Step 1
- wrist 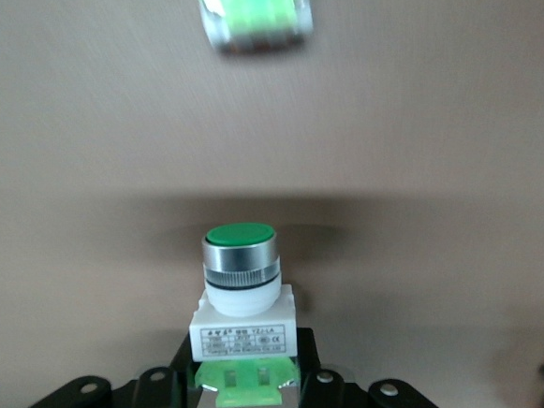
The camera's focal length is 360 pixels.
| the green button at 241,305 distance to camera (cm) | 12.6 |
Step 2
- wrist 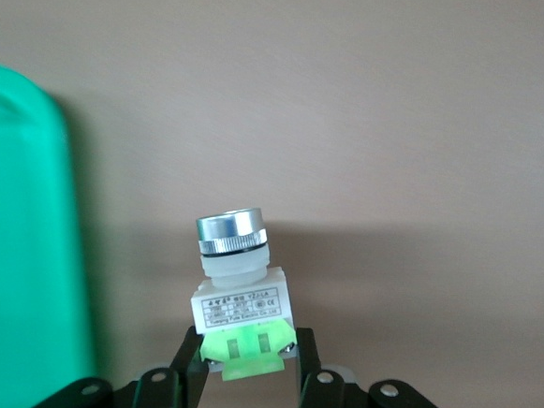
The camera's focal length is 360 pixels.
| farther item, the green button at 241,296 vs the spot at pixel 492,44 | spot at pixel 492,44 |
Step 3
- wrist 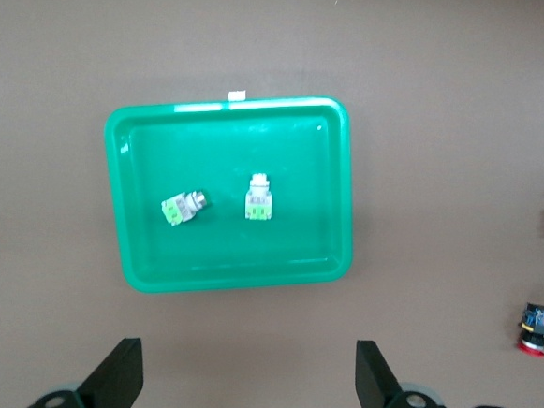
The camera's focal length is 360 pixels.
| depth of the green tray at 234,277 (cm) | 53.1 |
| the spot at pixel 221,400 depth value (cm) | 59.1 |
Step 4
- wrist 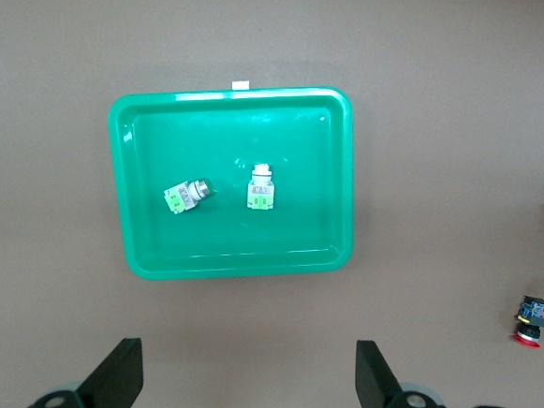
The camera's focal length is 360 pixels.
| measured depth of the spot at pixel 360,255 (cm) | 56.9 |
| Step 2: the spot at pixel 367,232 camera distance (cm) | 22.1 |
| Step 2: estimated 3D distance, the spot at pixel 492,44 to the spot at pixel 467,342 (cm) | 18.4 |
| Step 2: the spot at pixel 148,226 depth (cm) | 22.0 |
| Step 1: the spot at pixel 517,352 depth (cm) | 17.7 |
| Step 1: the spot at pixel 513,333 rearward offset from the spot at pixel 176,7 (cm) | 3.4 |
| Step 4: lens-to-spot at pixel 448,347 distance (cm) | 60.4 |
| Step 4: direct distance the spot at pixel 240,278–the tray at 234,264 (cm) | 3.9 |
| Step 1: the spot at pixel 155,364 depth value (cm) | 16.9 |
